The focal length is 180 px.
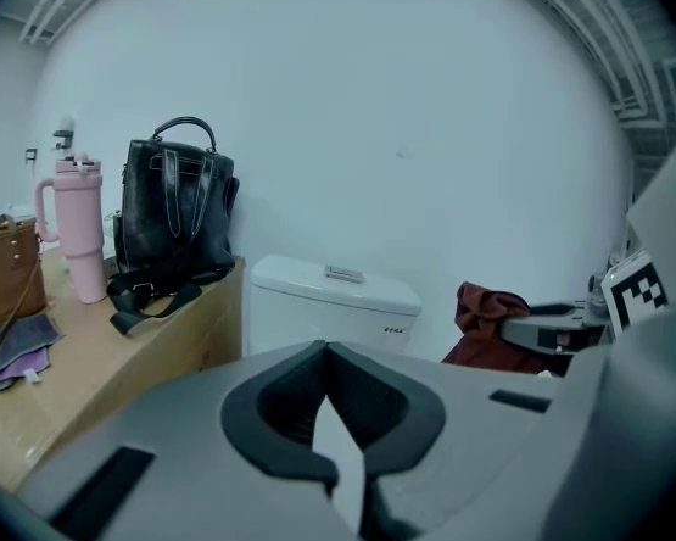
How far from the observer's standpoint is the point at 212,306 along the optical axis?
0.375 meters

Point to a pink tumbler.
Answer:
(82, 233)

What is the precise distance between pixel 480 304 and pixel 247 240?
1.838ft

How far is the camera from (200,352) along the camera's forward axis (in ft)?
1.134

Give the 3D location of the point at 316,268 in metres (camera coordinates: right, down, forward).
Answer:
(-0.049, -0.004, 0.407)

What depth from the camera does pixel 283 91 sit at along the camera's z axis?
1.204ft

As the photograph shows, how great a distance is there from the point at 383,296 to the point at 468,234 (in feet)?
1.362

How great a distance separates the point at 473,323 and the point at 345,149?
0.484 m

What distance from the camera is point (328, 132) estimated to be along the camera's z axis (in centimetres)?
41.9

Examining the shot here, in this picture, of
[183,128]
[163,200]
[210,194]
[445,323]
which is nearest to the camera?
[163,200]

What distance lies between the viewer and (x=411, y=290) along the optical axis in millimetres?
427

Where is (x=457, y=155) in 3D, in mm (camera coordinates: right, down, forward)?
(371, -342, 447)

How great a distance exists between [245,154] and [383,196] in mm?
414

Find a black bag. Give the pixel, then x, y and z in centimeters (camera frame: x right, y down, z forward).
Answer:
(174,219), at (-29.6, -8.7, 25.5)

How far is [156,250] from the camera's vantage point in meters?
0.260

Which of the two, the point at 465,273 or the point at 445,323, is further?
the point at 445,323

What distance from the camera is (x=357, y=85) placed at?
371 mm

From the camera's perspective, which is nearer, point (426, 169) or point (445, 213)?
point (426, 169)

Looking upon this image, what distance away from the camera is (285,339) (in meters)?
0.376

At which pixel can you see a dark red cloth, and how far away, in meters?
[485, 314], 0.170 meters
